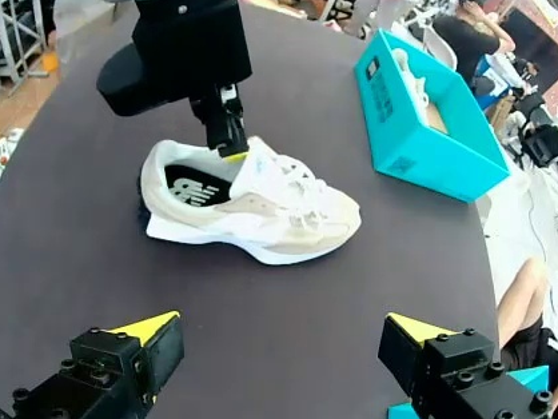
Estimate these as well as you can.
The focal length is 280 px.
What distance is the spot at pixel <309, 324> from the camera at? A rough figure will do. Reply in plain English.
I'd estimate 341mm.
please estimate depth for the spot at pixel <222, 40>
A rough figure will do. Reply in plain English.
Approximately 144mm.
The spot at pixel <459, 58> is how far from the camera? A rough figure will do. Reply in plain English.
Maybe 1359mm.
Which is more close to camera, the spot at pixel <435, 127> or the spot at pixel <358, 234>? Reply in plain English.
The spot at pixel <358, 234>, it seems.
